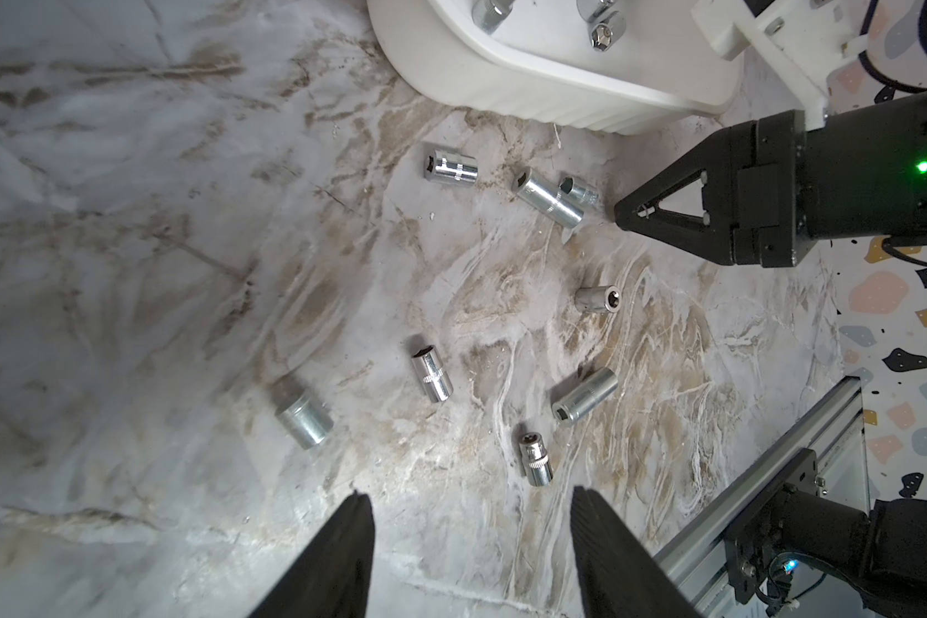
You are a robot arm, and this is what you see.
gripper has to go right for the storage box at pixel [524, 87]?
Yes.
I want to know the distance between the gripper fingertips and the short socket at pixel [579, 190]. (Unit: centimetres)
19.8
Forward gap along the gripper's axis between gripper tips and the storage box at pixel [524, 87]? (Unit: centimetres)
13.2
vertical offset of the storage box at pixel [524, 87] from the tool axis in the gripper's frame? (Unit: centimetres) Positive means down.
-9.2
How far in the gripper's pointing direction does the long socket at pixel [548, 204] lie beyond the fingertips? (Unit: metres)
0.166
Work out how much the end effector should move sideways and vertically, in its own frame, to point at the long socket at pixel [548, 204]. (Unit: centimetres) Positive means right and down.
[4.5, -3.3]
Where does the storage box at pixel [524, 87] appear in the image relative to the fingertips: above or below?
Above.
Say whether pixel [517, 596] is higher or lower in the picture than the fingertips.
Lower.
